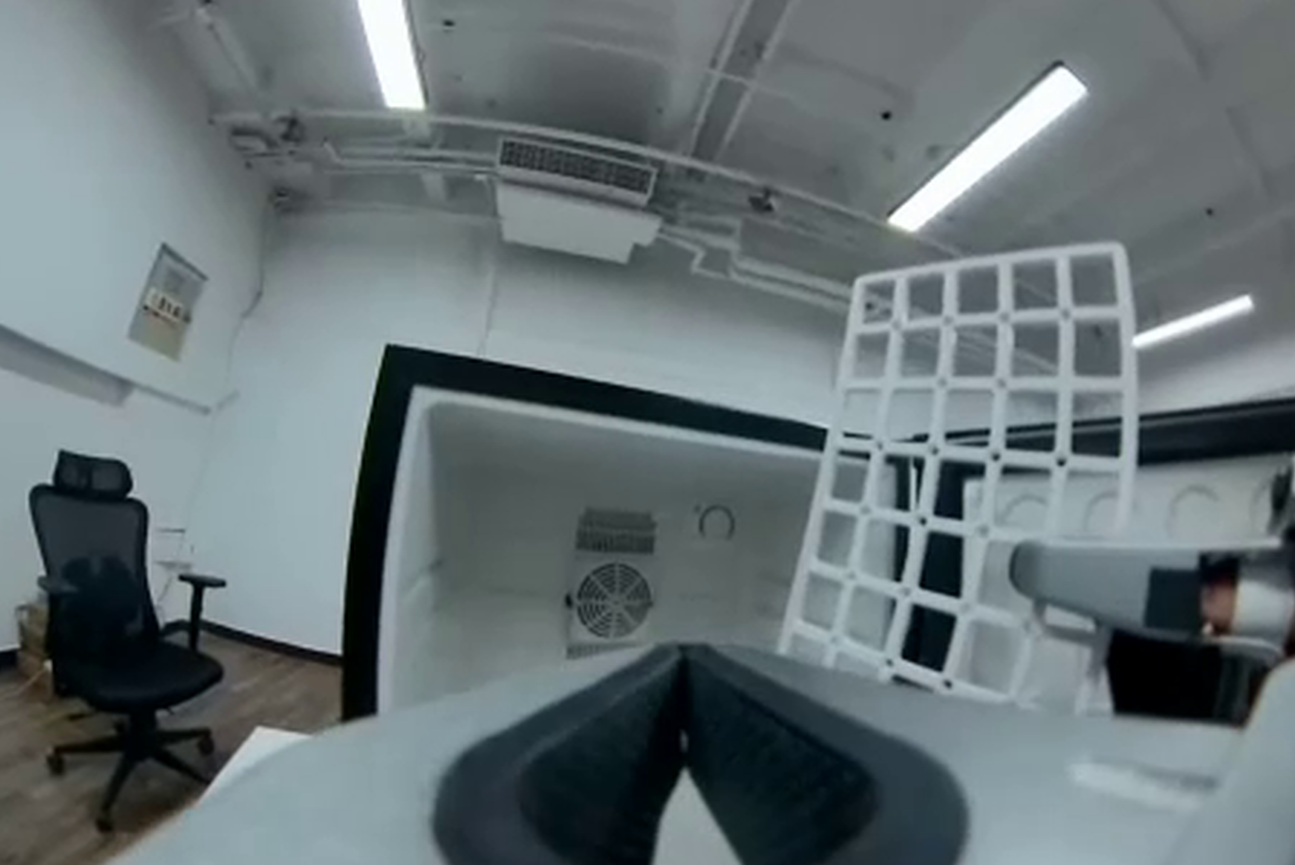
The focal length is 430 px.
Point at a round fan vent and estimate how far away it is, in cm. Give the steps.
Position in the image: (611, 597)
Edges: (576, 600), (651, 600)
Size in pixels = 651 - 576 = 75 px
Physical size: about 8.2 cm
Distance = focal length * physical size / size in pixels = 430 * 8.2 / 75 = 47.0 cm
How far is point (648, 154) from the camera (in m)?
2.070
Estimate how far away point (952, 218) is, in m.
2.856
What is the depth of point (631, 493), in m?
0.483
